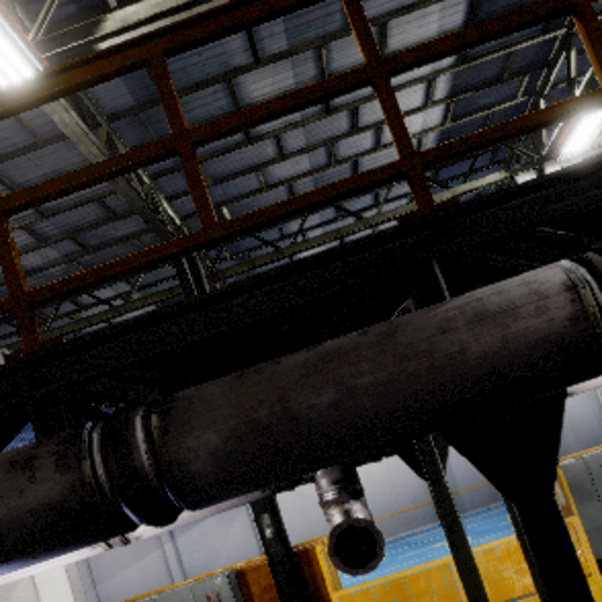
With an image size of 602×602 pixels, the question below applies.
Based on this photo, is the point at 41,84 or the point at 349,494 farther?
the point at 349,494

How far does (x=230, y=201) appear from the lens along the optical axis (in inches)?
542

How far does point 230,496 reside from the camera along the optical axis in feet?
8.41

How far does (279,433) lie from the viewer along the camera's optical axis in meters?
2.44

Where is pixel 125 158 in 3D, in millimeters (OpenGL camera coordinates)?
(-852, 656, -3381)

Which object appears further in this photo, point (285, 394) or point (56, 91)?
point (56, 91)

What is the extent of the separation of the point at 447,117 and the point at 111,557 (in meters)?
23.6

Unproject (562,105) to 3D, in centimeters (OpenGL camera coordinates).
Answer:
(121, 87, -323)

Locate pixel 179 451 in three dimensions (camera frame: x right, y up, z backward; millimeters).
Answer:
(-465, -587, -2446)

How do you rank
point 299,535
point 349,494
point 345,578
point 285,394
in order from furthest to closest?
point 299,535
point 345,578
point 349,494
point 285,394

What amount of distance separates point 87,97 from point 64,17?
4.01ft

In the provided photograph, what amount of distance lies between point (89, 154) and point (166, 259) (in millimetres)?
6058

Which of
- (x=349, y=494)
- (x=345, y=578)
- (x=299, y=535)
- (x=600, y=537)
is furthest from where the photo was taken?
(x=299, y=535)

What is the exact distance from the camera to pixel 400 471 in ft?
90.0

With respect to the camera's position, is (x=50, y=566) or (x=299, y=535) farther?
(x=299, y=535)

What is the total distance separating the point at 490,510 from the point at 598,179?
25249mm

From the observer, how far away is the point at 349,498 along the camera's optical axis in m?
6.78

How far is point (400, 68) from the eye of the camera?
11.1ft

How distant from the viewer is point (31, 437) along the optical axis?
491 cm

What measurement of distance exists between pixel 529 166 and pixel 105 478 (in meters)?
13.5

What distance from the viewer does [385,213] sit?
47.1 feet

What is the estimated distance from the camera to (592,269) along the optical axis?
99.7 inches

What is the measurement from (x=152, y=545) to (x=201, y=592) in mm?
18413
